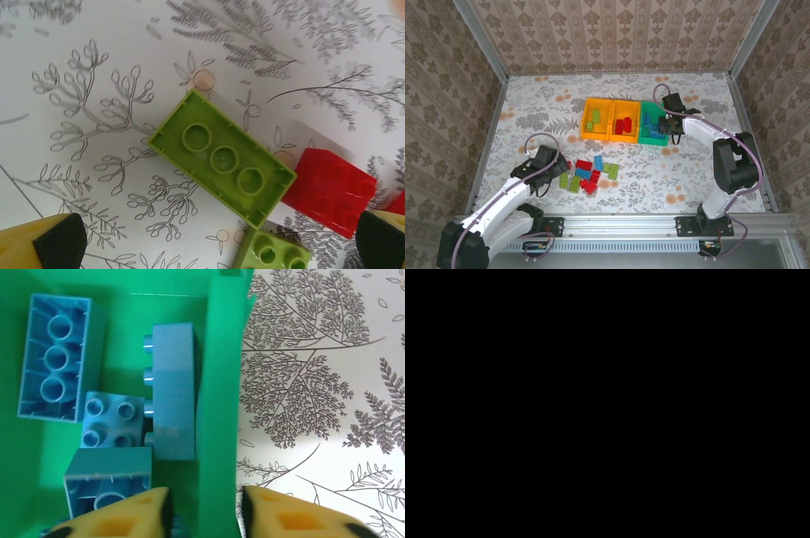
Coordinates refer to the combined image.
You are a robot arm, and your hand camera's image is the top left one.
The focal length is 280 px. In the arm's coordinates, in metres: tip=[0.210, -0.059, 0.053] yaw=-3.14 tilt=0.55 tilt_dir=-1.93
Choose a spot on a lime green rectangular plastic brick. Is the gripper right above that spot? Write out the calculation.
Lime green rectangular plastic brick: pixel (224, 159)
Spot straight below the gripper: (200, 198)
Offset right in the image: about 0.010 m
Offset up in the image: about 0.019 m
Image right, in the arm's axes = (cos(yaw), sin(yaw)) = (cos(-3.14), sin(-3.14)) = (-1.000, -0.002)
Image up, in the arm's axes = (-sin(yaw), cos(yaw)) = (0.002, -1.000)
Move = offset right * image right + offset up * image up = 0.010 * (-1.000, -0.002) + 0.019 * (0.002, -1.000) = (-0.010, -0.019) m
Target = tip + move = (0.210, -0.059) + (-0.010, -0.019) = (0.200, -0.078) m
Length of the move = sqrt((-0.010)^2 + (-0.019)^2) = 0.021 m
Lined up (within 0.02 m)? 0.021 >= 0.02, so no
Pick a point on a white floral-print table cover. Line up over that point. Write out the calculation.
White floral-print table cover: pixel (111, 14)
Spot straight below the gripper: (200, 198)
Offset right in the image: about -0.042 m
Offset up in the image: about 0.088 m
Image right, in the arm's axes = (cos(yaw), sin(yaw)) = (cos(-3.14), sin(-3.14)) = (-1.000, -0.002)
Image up, in the arm's axes = (-sin(yaw), cos(yaw)) = (0.002, -1.000)
Move = offset right * image right + offset up * image up = -0.042 * (-1.000, -0.002) + 0.088 * (0.002, -1.000) = (0.042, -0.088) m
Target = tip + move = (0.210, -0.059) + (0.042, -0.088) = (0.252, -0.147) m
Length of the move = sqrt(0.042^2 + (-0.088)^2) = 0.098 m
Lined up to begin with (within 0.02 m)? 0.098 >= 0.02, so no
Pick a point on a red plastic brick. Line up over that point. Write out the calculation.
Red plastic brick: pixel (328, 190)
Spot straight below the gripper: (200, 198)
Offset right in the image: about 0.055 m
Offset up in the image: about 0.004 m
Image right, in the arm's axes = (cos(yaw), sin(yaw)) = (cos(-3.14), sin(-3.14)) = (-1.000, -0.002)
Image up, in the arm's axes = (-sin(yaw), cos(yaw)) = (0.002, -1.000)
Move = offset right * image right + offset up * image up = 0.055 * (-1.000, -0.002) + 0.004 * (0.002, -1.000) = (-0.055, -0.004) m
Target = tip + move = (0.210, -0.059) + (-0.055, -0.004) = (0.155, -0.063) m
Length of the move = sqrt((-0.055)^2 + (-0.004)^2) = 0.055 m
Lined up to begin with (within 0.02 m)? 0.055 >= 0.02, so no
